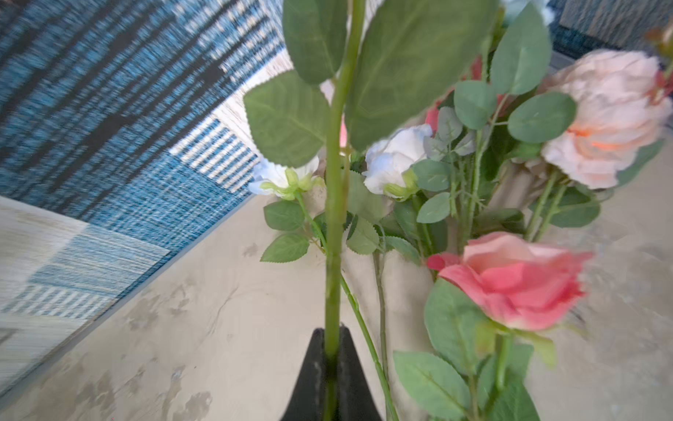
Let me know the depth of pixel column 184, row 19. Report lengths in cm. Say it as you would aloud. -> Twenty-one centimetres
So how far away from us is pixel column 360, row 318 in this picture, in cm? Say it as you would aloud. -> Twenty-three centimetres
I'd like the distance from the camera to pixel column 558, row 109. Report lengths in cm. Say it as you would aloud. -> Sixteen centimetres
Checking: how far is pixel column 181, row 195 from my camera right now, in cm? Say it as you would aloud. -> Thirty-three centimetres
